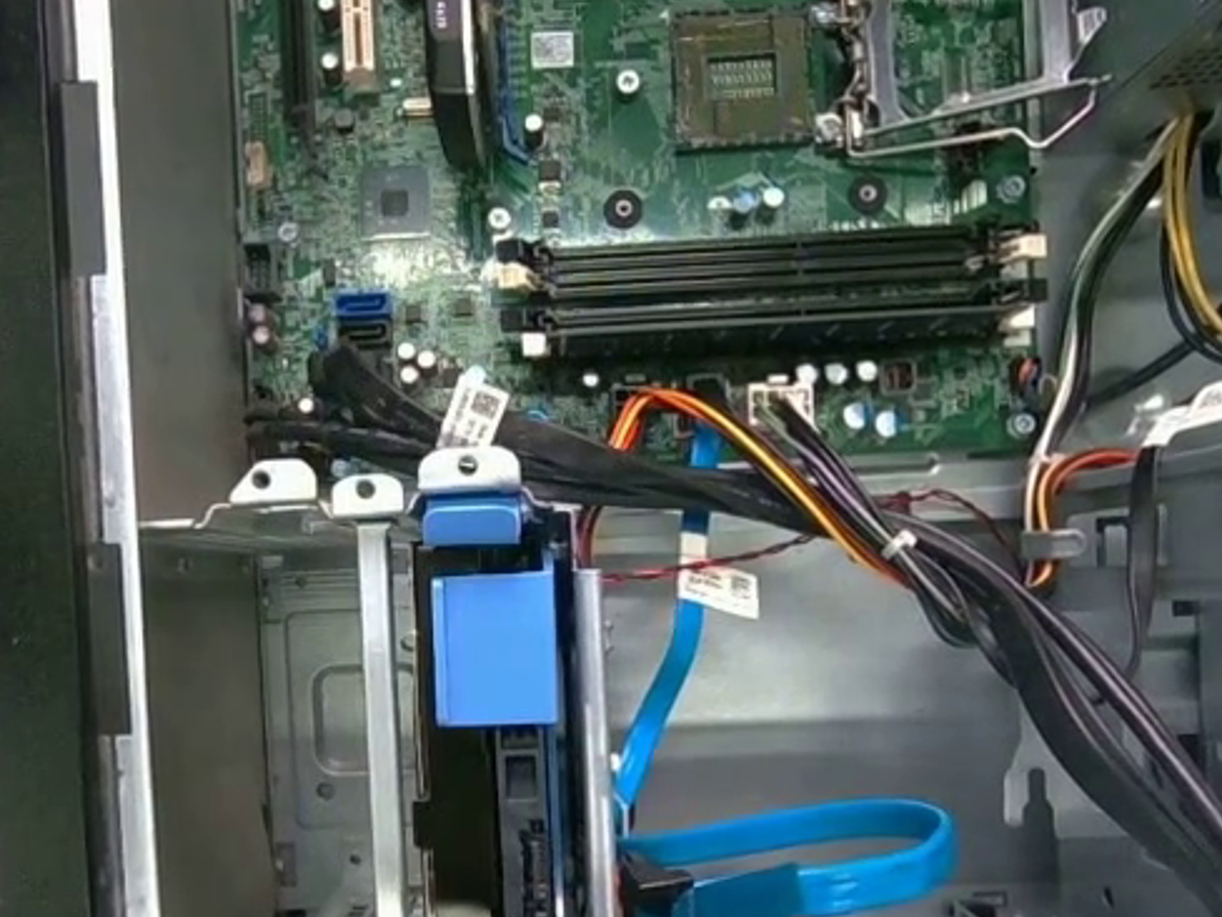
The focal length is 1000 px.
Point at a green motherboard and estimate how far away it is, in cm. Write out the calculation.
Location: (657, 111)
Opposite edges: (244, 220), (1032, 220)
Size in the image = 1032 − 244 = 788 px
Physical size ≈ 24.5 cm
Depth = focal length × physical size ÷ size in the image = 1000 × 24.5 ÷ 788 = 31.1 cm
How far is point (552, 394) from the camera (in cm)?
30.8
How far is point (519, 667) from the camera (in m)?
0.173
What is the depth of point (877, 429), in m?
0.301
